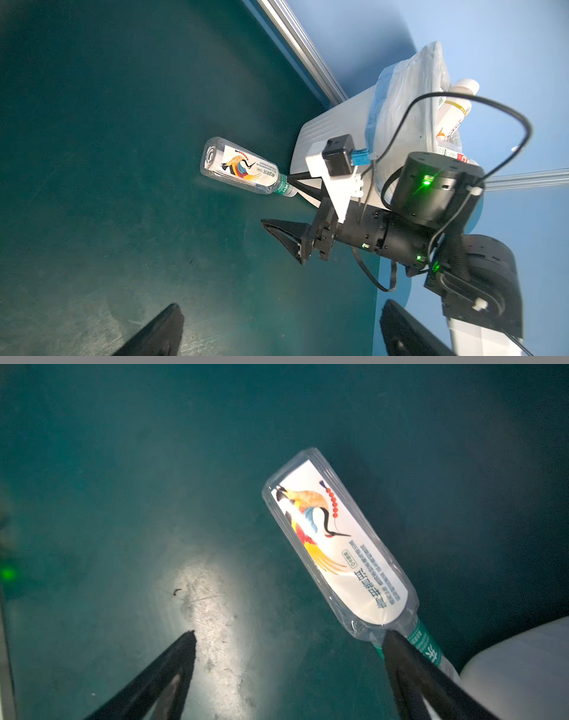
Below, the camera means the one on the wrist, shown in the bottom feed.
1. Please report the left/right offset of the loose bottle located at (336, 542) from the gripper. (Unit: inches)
right: 1.4 in
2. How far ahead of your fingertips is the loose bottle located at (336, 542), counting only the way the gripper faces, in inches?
around 2.2 in
